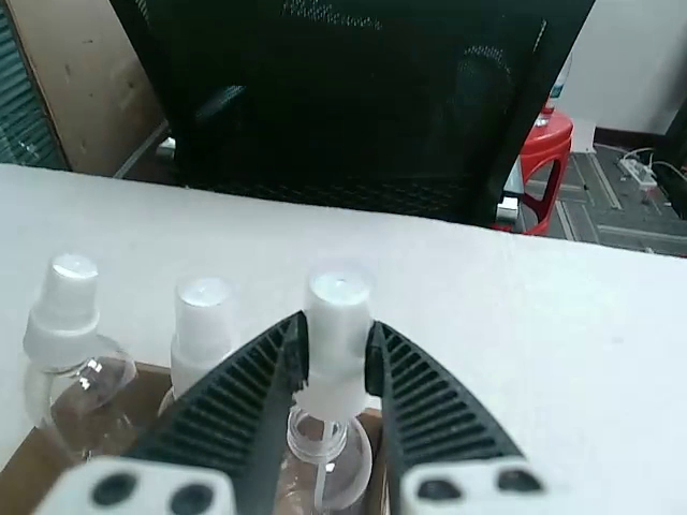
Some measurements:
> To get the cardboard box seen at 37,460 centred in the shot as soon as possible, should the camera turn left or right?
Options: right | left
left
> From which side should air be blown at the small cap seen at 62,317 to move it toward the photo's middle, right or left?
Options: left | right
left
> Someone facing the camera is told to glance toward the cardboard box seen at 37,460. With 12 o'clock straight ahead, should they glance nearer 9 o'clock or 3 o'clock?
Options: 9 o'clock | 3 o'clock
3 o'clock
